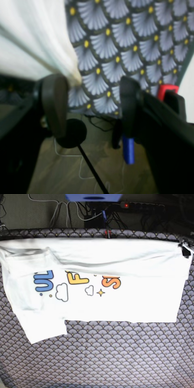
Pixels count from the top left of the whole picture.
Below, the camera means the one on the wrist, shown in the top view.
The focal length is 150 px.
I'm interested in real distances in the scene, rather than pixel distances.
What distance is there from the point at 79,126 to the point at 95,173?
38.3cm

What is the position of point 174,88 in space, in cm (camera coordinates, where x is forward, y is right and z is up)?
(20.7, 10.7, 1.2)

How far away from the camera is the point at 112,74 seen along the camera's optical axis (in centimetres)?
16.4

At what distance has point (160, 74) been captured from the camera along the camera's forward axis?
0.192 metres

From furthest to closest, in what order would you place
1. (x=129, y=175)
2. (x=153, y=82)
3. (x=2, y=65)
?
1. (x=129, y=175)
2. (x=153, y=82)
3. (x=2, y=65)

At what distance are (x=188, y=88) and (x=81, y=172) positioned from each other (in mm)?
1174

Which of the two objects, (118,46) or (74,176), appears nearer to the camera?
(118,46)

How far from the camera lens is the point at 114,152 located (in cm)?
127.6

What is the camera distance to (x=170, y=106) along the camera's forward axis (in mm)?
196

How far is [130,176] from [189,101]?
1479mm

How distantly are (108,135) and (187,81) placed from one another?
40.55 inches

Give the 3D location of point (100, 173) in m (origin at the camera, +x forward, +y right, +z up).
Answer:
(1.280, 0.029, -0.664)

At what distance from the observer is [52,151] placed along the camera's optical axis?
1020 millimetres

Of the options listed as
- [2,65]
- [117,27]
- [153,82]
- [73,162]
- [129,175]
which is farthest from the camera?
[129,175]

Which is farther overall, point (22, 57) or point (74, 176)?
point (74, 176)

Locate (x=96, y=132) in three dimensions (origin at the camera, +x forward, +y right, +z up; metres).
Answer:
(1.138, -0.004, -0.275)

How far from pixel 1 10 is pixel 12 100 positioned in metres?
0.069

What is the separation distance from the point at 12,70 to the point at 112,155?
51.12 inches

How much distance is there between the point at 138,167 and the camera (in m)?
1.485

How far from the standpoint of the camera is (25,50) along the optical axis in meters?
0.104

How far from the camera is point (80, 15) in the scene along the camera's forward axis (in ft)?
0.433

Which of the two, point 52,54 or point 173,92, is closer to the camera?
point 52,54

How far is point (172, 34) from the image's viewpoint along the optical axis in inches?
7.09
